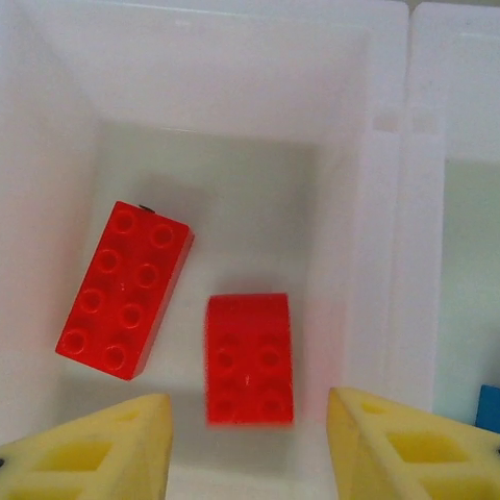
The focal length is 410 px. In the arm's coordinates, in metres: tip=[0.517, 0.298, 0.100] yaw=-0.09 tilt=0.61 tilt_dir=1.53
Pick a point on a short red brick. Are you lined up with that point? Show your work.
Short red brick: pixel (248, 356)
Going straight down, the gripper lands at: (254, 377)
Error right in the image ~ -0.002 m
Error up in the image ~ 0.008 m
Image right, in the arm's axes = (cos(yaw), sin(yaw)) = (cos(-0.09), sin(-0.09)) = (0.996, -0.090)
Image up, in the arm's axes = (-sin(yaw), cos(yaw)) = (0.090, 0.996)
Move = error right * image right + error up * image up = -0.002 * (0.996, -0.090) + 0.008 * (0.090, 0.996) = (-0.001, 0.008) m
Goal = tip + move = (0.517, 0.298) + (-0.001, 0.008) = (0.516, 0.306) m
Length of the move = sqrt((-0.001)**2 + 0.008**2) = 0.008 m
Lined up (within 0.02 m)? 0.008 < 0.02, so yes
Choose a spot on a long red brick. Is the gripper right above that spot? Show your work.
Long red brick: pixel (125, 288)
Going straight down, the gripper lands at: (254, 377)
Error right in the image ~ -0.047 m
Error up in the image ~ 0.034 m
Image right, in the arm's axes = (cos(yaw), sin(yaw)) = (cos(-0.09), sin(-0.09)) = (0.996, -0.090)
Image up, in the arm's axes = (-sin(yaw), cos(yaw)) = (0.090, 0.996)
Move = error right * image right + error up * image up = -0.047 * (0.996, -0.090) + 0.034 * (0.090, 0.996) = (-0.044, 0.038) m
Goal = tip + move = (0.517, 0.298) + (-0.044, 0.038) = (0.473, 0.336) m
Length of the move = sqrt((-0.044)**2 + 0.038**2) = 0.058 m
Lined up (within 0.02 m)? 0.058 >= 0.02, so no
